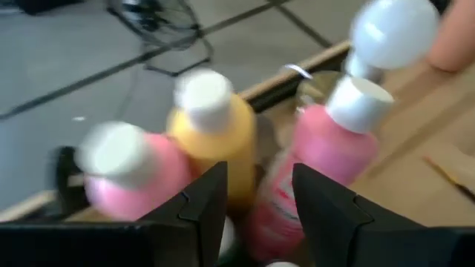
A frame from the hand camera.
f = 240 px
Query: With the photo rotated by two full turns, is the white cap near [360, 102] to the left or right of the yellow bottle near [211, 121]?
(1) left (2) right
Result: (2)
Query: The white cap near [360, 102] never gets reached by a sideways scan starting at the image centre if the scan goes which way, left or right?
(1) left (2) right
Result: (1)
